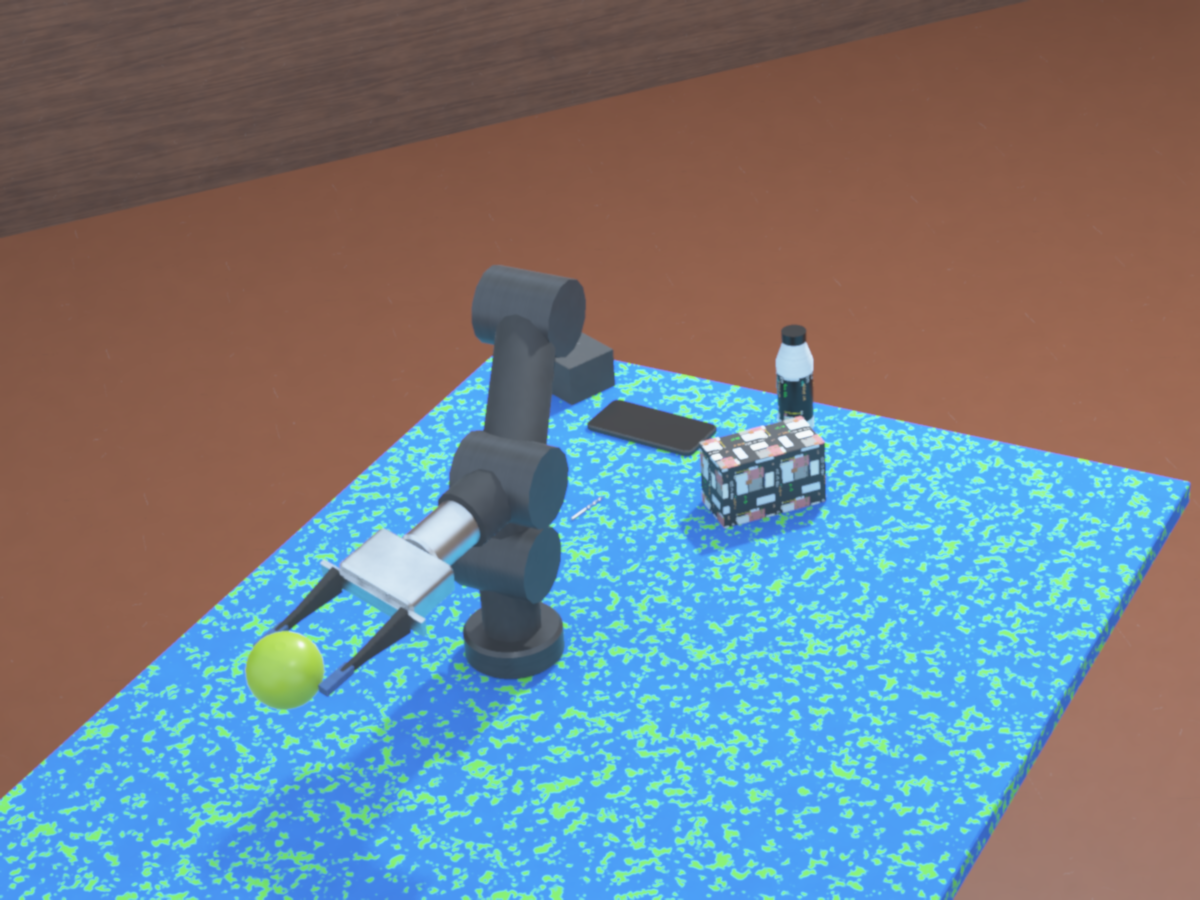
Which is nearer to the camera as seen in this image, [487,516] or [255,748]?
[487,516]

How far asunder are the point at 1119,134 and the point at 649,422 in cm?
250.8

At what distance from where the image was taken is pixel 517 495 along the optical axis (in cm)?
232.2

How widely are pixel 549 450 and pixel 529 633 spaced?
0.298 m

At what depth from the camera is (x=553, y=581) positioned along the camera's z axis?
8.376ft

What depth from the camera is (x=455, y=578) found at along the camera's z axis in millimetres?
2538

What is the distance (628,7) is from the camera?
541.4 cm

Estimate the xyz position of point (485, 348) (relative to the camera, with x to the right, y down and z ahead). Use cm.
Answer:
(-21.3, -18.9, 454.7)

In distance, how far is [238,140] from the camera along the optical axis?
5.189 meters

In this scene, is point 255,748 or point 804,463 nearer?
point 255,748

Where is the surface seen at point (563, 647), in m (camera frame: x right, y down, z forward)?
(-0.039, 0.209, 2.590)

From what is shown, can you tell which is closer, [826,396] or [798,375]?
[798,375]

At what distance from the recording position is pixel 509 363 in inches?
94.84

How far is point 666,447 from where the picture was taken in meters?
2.926

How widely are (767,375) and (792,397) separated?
1.482m

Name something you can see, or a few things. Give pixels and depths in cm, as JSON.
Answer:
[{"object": "phone", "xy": [651, 427], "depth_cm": 296.5}]

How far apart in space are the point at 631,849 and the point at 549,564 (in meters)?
0.347

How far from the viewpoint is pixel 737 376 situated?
4401 millimetres
